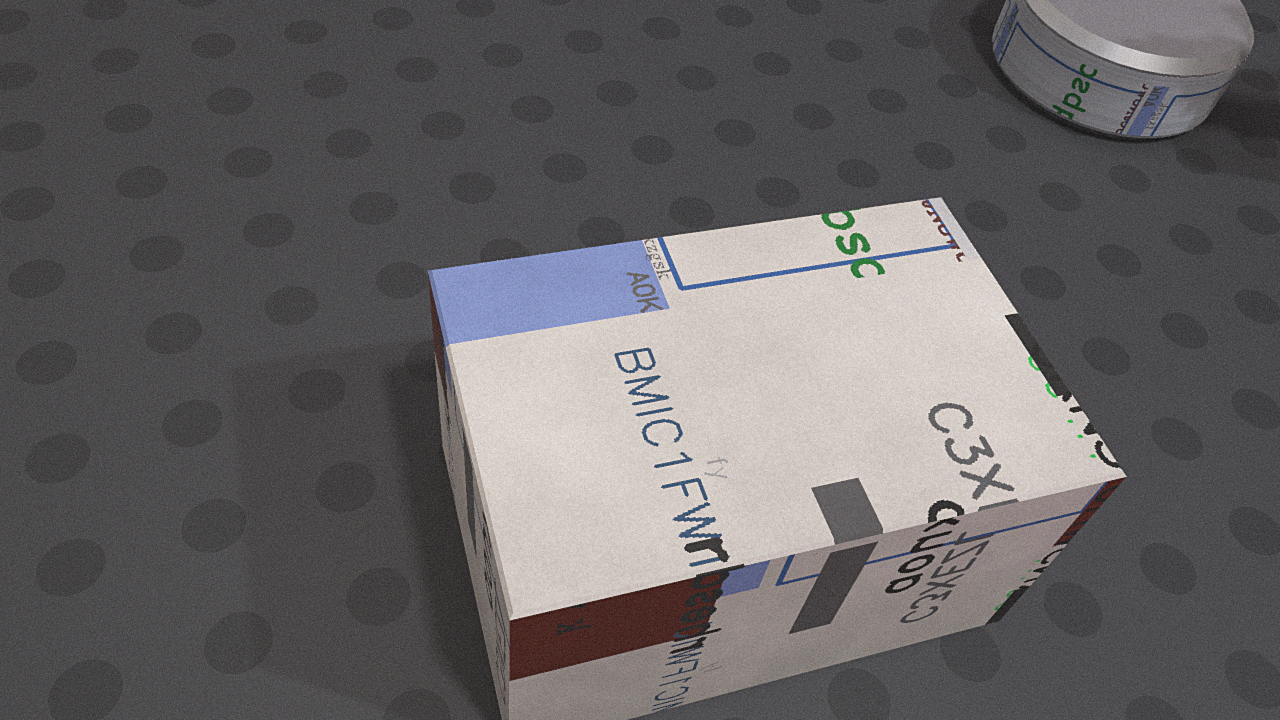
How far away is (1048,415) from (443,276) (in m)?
0.124

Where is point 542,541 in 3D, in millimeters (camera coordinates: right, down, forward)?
(-17, 31, 177)

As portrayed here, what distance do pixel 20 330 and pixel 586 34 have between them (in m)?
0.212

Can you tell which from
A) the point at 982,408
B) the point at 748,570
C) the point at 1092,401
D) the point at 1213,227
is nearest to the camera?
the point at 748,570

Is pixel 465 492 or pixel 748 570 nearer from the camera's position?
pixel 748 570

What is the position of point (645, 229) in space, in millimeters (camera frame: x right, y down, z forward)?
(2, -41, 322)

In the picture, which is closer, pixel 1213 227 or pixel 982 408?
pixel 982 408

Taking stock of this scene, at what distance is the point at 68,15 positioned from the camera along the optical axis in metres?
0.359

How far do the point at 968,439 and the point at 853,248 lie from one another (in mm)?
52

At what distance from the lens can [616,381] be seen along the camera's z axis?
20.0 centimetres

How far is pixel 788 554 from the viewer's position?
18.1 centimetres

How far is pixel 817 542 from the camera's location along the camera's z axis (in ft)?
0.598

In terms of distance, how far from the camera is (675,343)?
0.207 metres

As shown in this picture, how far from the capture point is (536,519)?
0.180 metres

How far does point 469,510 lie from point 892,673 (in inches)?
4.17

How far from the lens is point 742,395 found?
0.201 meters

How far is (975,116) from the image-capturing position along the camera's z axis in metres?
0.375
